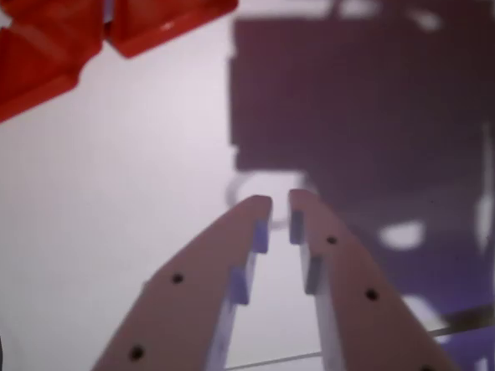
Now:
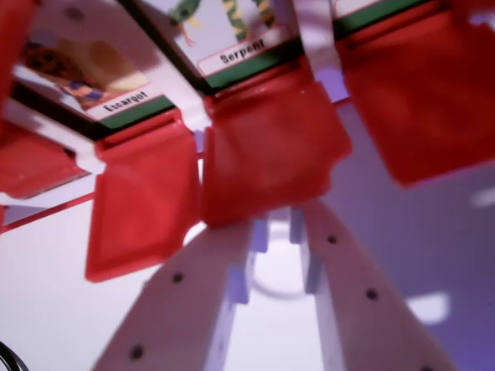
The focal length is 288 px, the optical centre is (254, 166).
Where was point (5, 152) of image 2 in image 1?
out of view
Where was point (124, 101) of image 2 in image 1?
out of view
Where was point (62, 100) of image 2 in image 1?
out of view
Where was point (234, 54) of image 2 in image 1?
out of view
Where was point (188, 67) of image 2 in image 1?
out of view
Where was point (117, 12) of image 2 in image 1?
out of view
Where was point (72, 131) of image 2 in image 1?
out of view
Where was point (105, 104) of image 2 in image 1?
out of view
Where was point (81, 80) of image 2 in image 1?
out of view
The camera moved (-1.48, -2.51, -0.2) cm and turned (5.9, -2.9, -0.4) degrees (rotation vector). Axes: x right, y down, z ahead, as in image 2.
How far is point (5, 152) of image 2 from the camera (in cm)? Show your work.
Same point in image 1: out of view, so can't triangulate
Estimated depth ≈ 6.6 cm
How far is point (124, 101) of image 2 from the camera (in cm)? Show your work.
Same point in image 1: out of view, so can't triangulate
Estimated depth ≈ 7.1 cm
